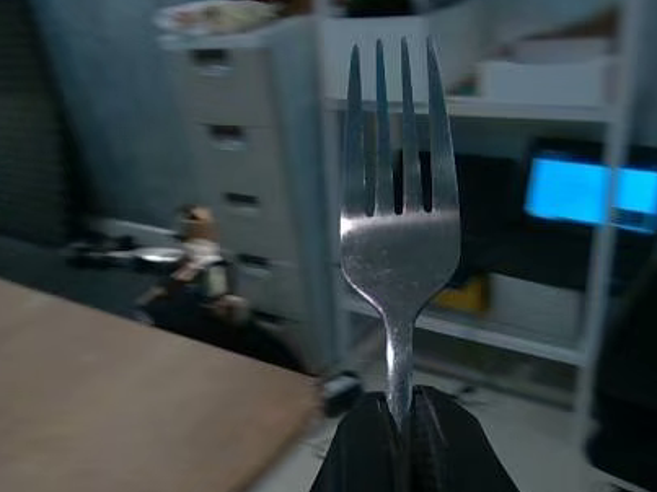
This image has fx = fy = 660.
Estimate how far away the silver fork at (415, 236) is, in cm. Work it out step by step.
Physical size ~ 2.2 cm
Edge pixels: (341, 236), (458, 236)
Size in pixels = 458 - 341 = 117 px
Depth = focal length * physical size / size in pixels = 660 * 2.2 / 117 = 12.4 cm
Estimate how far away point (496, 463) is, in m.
0.083
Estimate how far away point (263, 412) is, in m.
0.365
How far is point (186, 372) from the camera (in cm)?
41.1
